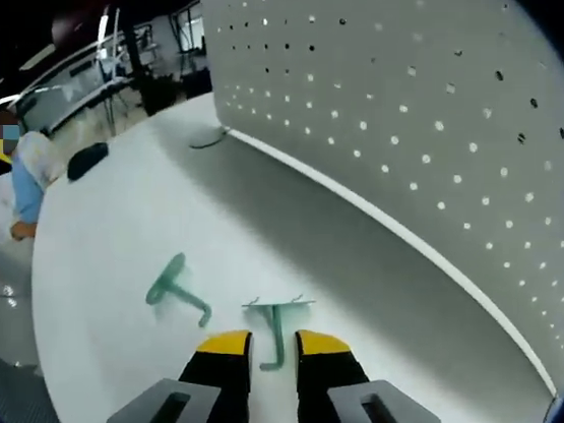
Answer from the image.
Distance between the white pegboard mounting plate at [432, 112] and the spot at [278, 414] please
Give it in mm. Estimated: 199 millimeters.
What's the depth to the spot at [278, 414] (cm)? 8.1 centimeters.
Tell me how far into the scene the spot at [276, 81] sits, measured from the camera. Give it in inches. Approximately 6.9 inches.
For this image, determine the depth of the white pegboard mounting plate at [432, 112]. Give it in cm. 9.8 centimeters.
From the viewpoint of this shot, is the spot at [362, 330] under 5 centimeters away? Nope.
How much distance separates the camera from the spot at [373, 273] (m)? It's about 0.144 meters away.
